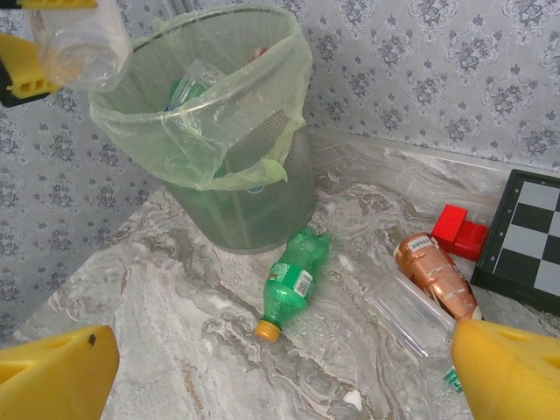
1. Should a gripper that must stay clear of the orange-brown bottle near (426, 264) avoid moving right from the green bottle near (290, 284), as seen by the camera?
yes
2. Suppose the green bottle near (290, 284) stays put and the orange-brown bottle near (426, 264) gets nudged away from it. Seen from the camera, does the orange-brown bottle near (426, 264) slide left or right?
right
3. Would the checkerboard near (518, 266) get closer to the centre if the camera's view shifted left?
no
